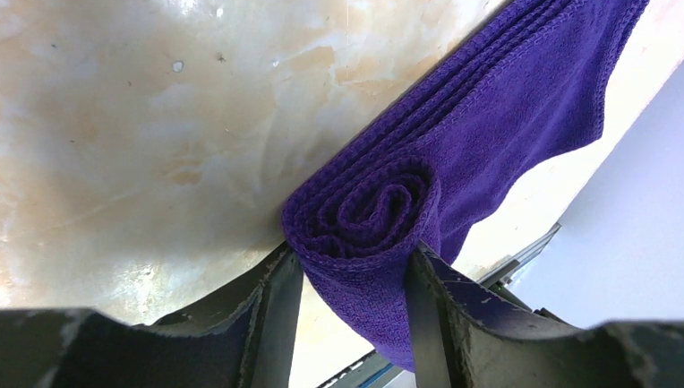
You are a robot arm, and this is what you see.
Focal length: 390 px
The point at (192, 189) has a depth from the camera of 10.3 centimeters.
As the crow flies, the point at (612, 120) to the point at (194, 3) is 50.8 centimeters.
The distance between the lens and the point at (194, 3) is 7.6 centimeters.
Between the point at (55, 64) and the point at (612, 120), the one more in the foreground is the point at (55, 64).
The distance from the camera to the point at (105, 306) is 10.7 centimeters.
